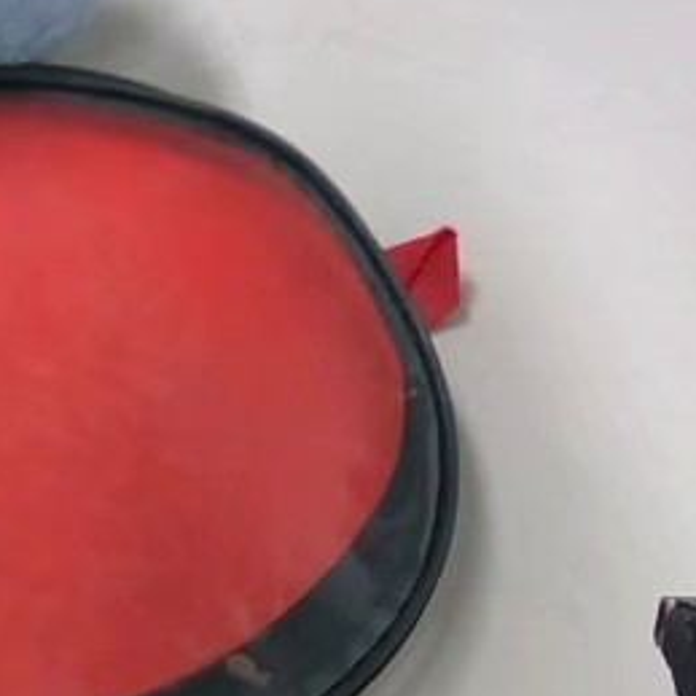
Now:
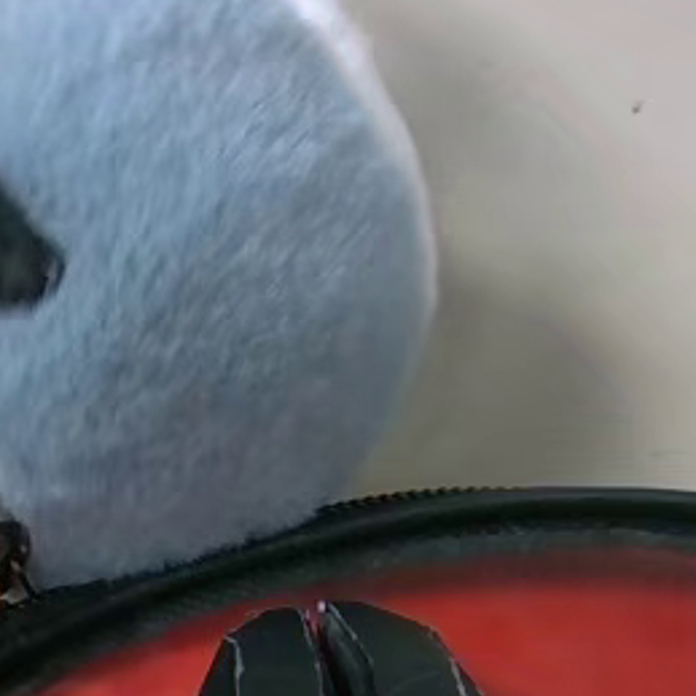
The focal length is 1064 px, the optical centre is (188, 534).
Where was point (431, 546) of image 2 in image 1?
[93, 110]
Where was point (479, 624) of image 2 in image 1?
[102, 147]
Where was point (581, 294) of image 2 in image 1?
[231, 33]
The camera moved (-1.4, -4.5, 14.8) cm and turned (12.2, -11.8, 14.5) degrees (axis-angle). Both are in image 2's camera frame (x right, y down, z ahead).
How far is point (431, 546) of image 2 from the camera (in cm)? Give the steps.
Match in image 1: (93, 110)
Lens distortion: small
Without the rotation = (93, 110) rotated by (-12.2, 11.8, -14.5) degrees = (241, 363)
Shift in x = 241 - 431 = -190 px
Pixels from centre = 241 - 188 = 53 px
Depth = (focal length * move right - pixels from centre * move ahead) / shift = (1064 * (-1.4) - 53 * 14.8) / (-190) = (-1489.6 - 784.4) / (-190) = -2274 / (-190) = 12.0 cm
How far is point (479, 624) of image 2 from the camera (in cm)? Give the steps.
Match in image 1: (102, 147)
Lens distortion: small
Without the rotation = (102, 147) rotated by (-12.2, 11.8, -14.5) degrees = (257, 392)
Shift in y = 392 - 624 = -232 px
Pixels from centre = 392 - 534 = -142 px
Depth = (focal length * move down - pixels from centre * move ahead) / shift = (1064 * (-4.5) - (-142) * 14.8) / (-232) = (-4788 - (-2101.6)) / (-232) = -2686.4 / (-232) = 11.6 cm
